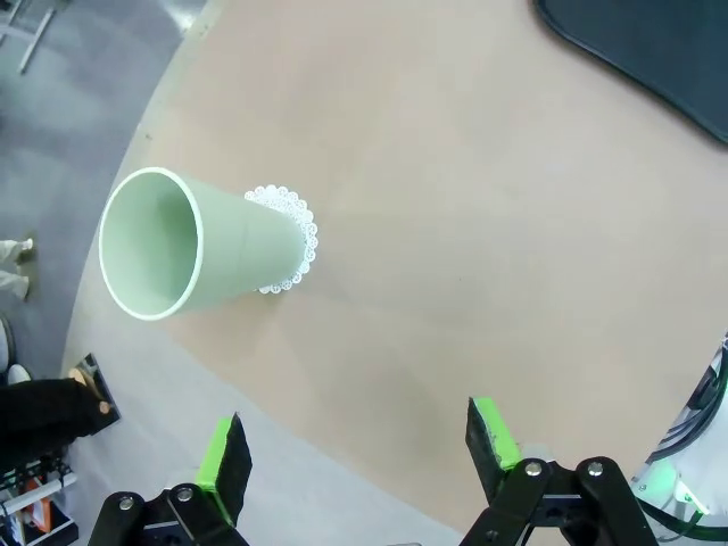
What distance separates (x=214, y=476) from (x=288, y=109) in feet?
1.069

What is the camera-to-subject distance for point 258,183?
1.181ft

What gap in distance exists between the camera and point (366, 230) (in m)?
0.337

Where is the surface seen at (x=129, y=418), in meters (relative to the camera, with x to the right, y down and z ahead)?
(-0.948, 0.566, 1.427)

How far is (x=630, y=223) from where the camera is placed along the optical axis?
0.281 metres

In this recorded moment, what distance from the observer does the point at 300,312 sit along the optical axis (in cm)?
35.7

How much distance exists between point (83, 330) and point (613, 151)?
6.182ft

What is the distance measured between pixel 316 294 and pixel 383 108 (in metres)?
0.168

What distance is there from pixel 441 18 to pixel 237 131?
0.215 metres

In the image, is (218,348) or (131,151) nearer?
(218,348)

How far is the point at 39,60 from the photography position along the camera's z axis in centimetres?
167.8

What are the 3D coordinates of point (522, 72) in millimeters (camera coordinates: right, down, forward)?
(133, -171, 294)

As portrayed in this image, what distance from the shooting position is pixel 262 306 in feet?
1.204

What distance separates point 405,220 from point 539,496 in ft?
0.867

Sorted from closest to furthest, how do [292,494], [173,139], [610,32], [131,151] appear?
[610,32]
[173,139]
[292,494]
[131,151]

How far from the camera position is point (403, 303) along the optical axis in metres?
0.334

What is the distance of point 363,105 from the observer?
331mm

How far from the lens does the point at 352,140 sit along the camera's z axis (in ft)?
1.100

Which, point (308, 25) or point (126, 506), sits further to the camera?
point (308, 25)

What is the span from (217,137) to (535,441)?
15.88 inches

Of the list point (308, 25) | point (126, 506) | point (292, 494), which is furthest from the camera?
point (292, 494)

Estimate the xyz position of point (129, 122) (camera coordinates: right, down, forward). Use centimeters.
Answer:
(-98.9, -66.4, 146.9)

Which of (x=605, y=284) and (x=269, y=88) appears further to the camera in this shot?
(x=269, y=88)
